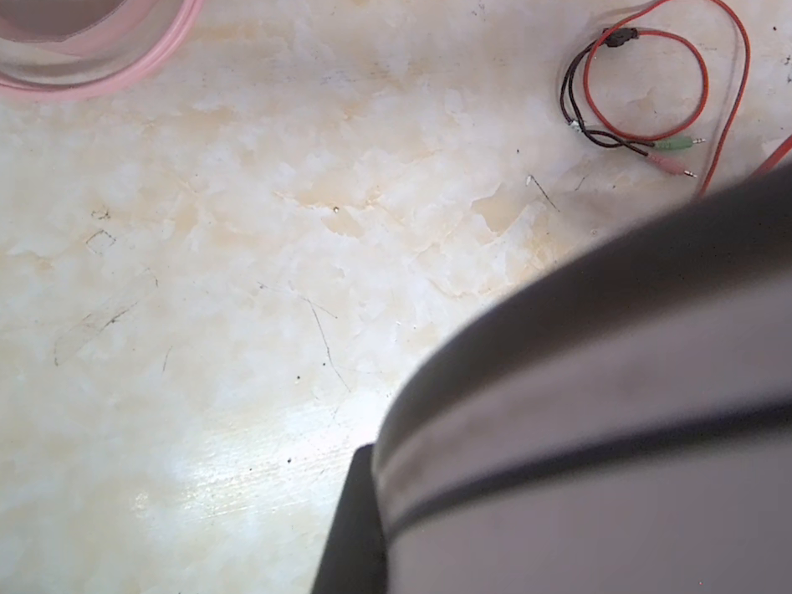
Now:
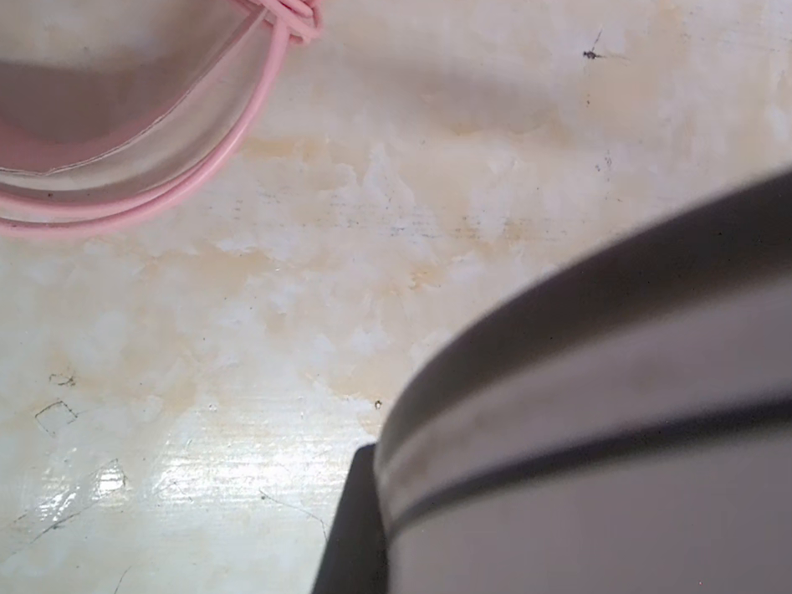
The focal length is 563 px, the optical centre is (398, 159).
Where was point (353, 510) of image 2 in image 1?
on the gripper
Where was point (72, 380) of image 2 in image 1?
[107, 214]
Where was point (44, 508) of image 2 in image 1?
[103, 308]
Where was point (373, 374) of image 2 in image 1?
[327, 186]
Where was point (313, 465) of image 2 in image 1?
[294, 259]
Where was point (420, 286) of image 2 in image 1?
[351, 118]
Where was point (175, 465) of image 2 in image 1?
[191, 268]
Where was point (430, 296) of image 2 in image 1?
[361, 124]
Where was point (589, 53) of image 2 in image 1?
out of view
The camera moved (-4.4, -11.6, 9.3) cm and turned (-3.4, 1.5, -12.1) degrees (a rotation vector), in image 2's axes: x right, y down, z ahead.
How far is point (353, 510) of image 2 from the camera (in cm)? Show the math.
Match in image 1: it moves with the camera, so can't triangulate
Depth ≈ 7.8 cm
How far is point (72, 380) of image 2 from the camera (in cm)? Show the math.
Match in image 1: (107, 214)
Lens distortion: small, but non-square pixels can throw off triangulation
Depth ≈ 24.2 cm
